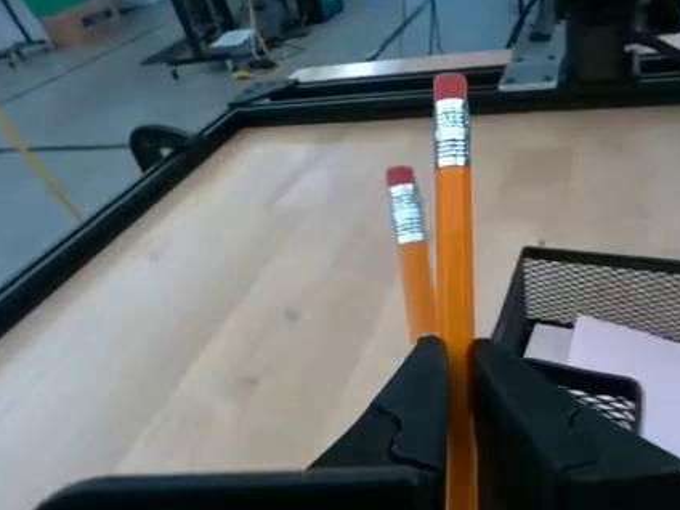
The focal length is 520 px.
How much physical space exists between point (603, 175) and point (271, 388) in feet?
0.84

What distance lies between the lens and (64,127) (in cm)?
372.2

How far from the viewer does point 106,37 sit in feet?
18.41

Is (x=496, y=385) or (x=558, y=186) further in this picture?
(x=558, y=186)

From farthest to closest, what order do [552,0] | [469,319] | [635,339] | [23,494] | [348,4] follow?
[348,4], [552,0], [23,494], [635,339], [469,319]

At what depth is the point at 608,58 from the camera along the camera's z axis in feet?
1.32

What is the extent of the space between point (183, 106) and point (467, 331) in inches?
143.46

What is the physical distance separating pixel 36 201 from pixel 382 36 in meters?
2.30

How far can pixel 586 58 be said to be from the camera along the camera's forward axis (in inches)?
16.13

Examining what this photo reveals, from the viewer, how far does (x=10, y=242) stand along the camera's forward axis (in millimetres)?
2495

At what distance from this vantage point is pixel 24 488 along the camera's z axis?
26.1cm

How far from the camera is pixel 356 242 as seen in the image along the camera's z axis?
0.35 meters

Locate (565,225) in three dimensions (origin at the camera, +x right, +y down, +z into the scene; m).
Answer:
(0.139, -0.019, 0.306)

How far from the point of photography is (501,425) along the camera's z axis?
0.258 feet

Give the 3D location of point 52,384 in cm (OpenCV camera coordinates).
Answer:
(-16.3, 7.4, 31.7)

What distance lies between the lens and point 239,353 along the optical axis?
0.967 feet

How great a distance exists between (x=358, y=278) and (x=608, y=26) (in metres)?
0.29

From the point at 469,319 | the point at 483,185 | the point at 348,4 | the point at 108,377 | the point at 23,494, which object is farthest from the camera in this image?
the point at 348,4

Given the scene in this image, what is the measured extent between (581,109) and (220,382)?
0.35m

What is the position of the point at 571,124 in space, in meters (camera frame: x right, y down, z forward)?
(0.188, -0.107, 0.403)

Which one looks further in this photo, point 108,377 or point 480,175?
point 480,175

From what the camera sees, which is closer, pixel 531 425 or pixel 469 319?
pixel 531 425

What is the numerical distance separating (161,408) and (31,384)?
9.8 centimetres
